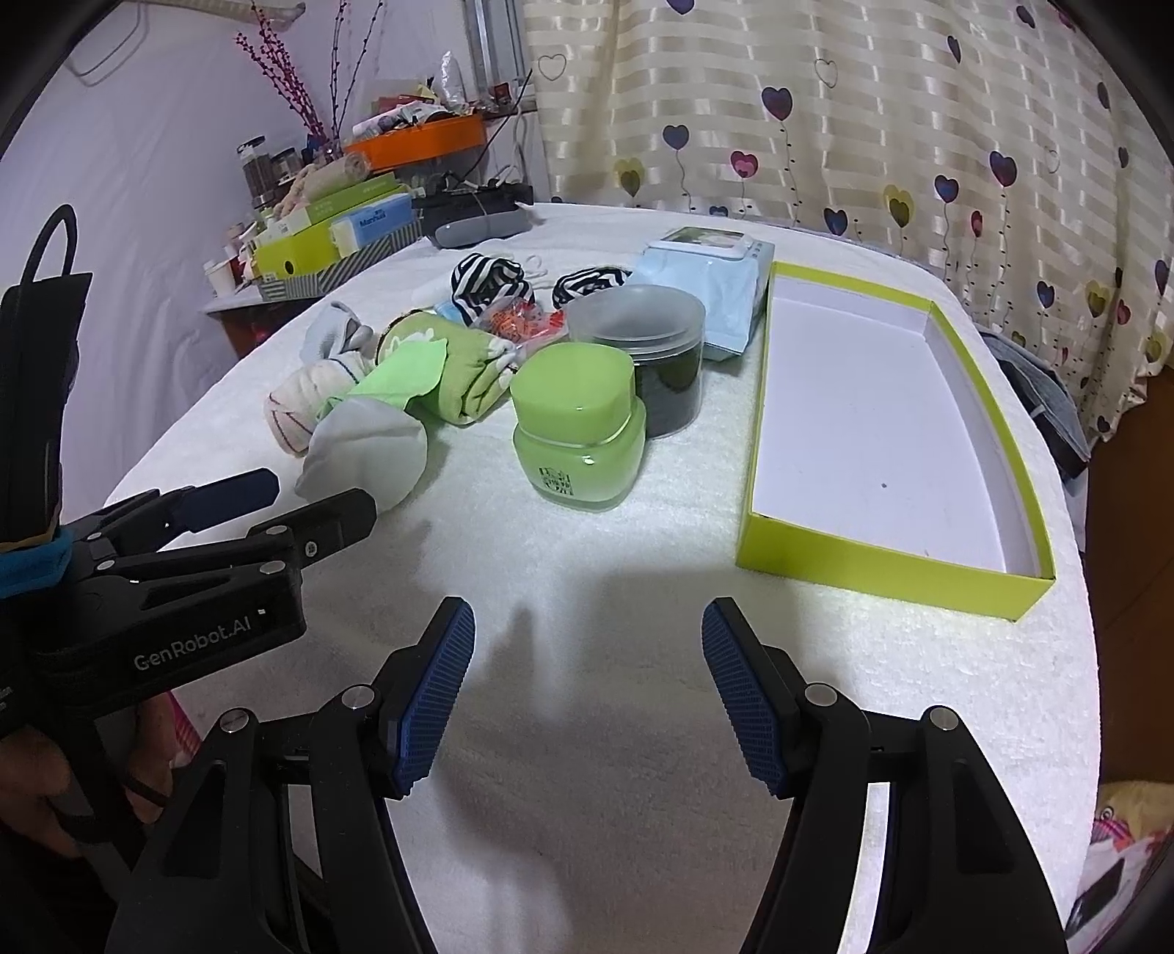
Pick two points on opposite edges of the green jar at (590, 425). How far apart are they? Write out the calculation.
True size ≈ 5.4 cm
Edge pixels: (517, 425), (645, 425)
Size in pixels = 645 - 517 = 128 px
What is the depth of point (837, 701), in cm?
7.0
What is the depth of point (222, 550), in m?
0.094
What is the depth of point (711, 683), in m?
0.144
